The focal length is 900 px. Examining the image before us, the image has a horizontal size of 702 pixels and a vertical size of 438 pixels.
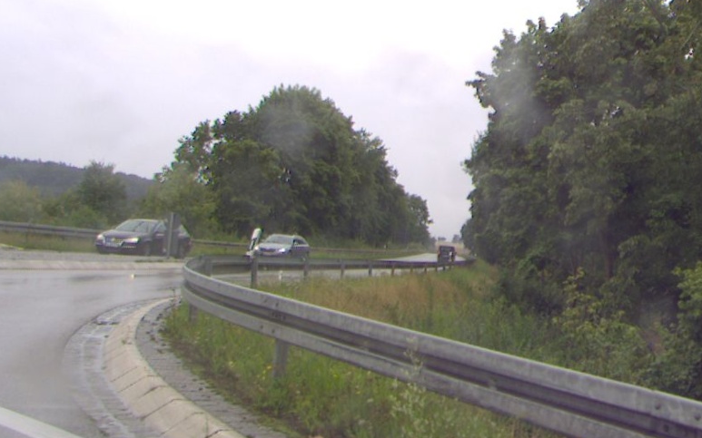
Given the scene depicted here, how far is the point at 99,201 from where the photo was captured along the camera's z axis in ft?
172

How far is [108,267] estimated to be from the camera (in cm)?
2507

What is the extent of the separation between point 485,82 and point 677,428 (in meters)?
33.9

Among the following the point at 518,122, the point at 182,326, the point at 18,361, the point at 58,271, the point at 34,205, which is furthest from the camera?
the point at 34,205

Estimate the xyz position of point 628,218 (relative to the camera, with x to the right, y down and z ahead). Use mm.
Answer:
(11379, -65, 35578)

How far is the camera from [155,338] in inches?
407

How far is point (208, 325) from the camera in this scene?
1025 centimetres

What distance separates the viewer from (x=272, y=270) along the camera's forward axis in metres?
20.1

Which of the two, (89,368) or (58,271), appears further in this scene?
(58,271)

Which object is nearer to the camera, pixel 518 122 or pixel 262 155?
pixel 518 122

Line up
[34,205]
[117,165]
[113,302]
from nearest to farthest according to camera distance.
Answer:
[113,302] → [34,205] → [117,165]

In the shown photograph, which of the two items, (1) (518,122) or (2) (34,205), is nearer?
(1) (518,122)

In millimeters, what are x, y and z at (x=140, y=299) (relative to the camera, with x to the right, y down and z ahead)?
(-3423, 1337, 16212)

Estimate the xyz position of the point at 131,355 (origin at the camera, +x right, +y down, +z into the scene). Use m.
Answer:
(-2.02, 1.27, 9.14)

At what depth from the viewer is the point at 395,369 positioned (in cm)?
553

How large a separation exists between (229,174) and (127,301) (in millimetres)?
64960

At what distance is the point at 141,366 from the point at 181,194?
2036 inches

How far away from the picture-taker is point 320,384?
700cm

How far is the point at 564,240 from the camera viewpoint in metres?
31.5

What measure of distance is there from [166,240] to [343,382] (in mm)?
25273

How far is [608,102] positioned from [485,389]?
27880 millimetres

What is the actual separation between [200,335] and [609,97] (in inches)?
955

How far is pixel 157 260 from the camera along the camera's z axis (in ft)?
93.4
